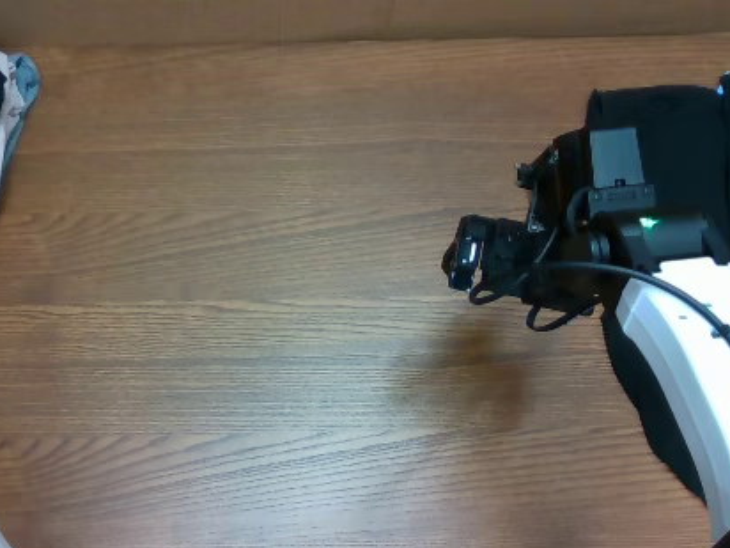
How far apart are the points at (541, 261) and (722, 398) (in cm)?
23.0
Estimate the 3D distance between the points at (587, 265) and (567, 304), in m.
0.180
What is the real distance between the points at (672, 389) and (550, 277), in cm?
17.8
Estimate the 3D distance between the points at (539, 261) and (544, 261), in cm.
0.8
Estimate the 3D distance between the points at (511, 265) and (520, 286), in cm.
2.0
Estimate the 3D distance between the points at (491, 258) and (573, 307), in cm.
9.1
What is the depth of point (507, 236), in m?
0.710
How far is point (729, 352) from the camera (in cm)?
47.9
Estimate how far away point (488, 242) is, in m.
0.717
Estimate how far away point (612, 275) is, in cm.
55.0
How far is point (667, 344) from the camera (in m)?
0.505
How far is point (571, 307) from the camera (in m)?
0.725
